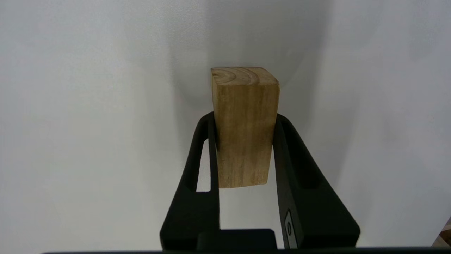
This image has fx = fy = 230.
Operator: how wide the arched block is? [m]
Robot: 0.027
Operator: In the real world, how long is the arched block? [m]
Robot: 0.063
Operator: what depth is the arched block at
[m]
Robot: 0.104
